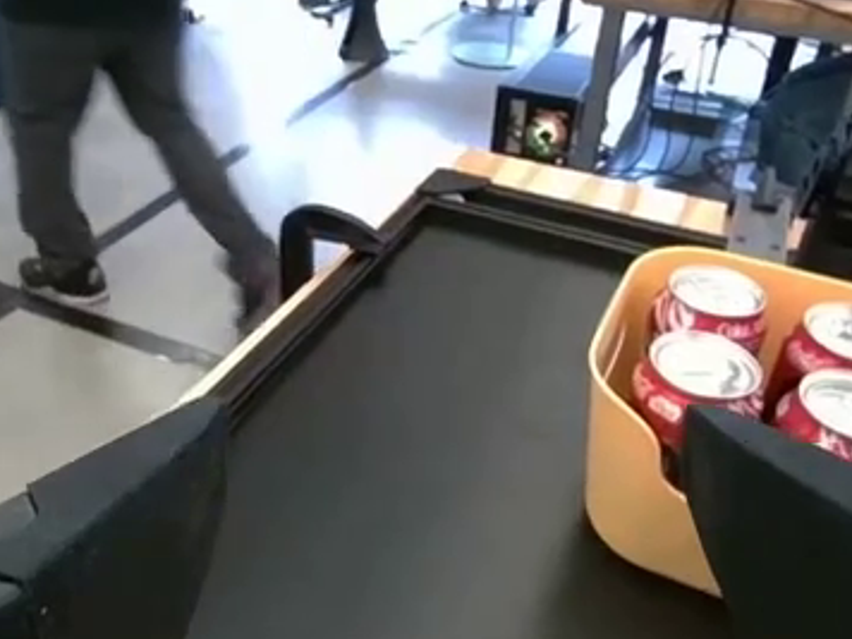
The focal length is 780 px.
The soda can @ (846,415) lies roughly 0.322m from the fingertips.
